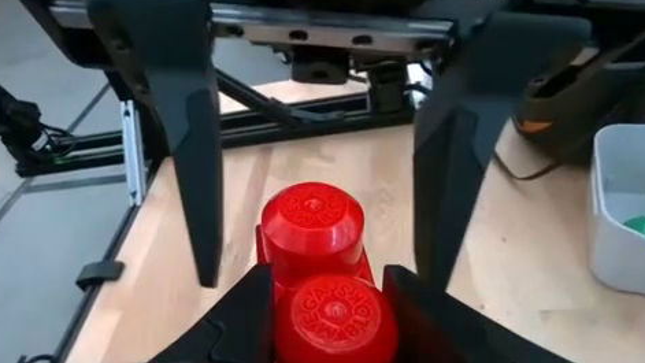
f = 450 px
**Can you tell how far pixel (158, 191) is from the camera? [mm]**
636 mm

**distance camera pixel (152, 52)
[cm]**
11.8 cm

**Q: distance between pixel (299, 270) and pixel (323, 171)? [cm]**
48.7 cm

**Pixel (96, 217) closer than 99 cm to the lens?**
nope

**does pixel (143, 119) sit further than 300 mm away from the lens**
yep

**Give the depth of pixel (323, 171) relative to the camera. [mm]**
595 mm

